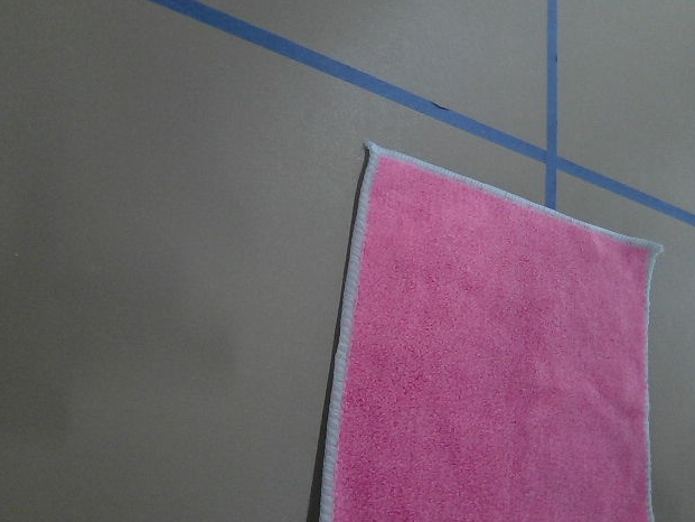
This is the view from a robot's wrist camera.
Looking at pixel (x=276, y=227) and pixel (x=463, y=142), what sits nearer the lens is pixel (x=276, y=227).
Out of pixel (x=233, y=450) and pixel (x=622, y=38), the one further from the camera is pixel (x=622, y=38).
